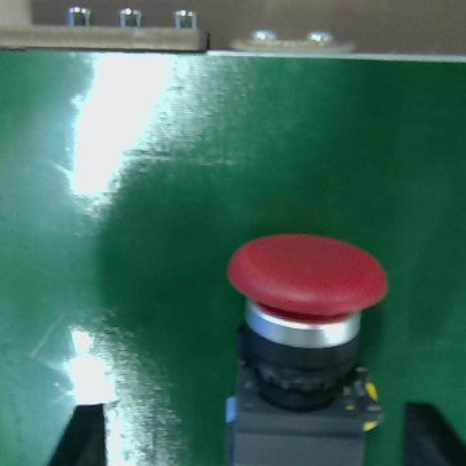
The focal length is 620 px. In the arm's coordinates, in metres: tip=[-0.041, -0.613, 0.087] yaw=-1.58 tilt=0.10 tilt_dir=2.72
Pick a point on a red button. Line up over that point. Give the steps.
Red button: pixel (307, 277)
Going straight down, the gripper lands at: (261, 412)
Gap right in the image ~ 0.013 m
Gap up in the image ~ 0.037 m
Image right, in the arm's axes = (cos(yaw), sin(yaw)) = (cos(-1.58), sin(-1.58)) = (-0.009, -1.000)
Image up, in the arm's axes = (-sin(yaw), cos(yaw)) = (1.000, -0.009)
Move = gap right * image right + gap up * image up = 0.013 * (-0.009, -1.000) + 0.037 * (1.000, -0.009) = (0.037, -0.013) m
New position = tip + move = (-0.041, -0.613) + (0.037, -0.013) = (-0.004, -0.626) m
Distance to move = sqrt(0.037**2 + (-0.013)**2) = 0.039 m
Already lined up (within 0.02 m)? 0.039 >= 0.02, so no
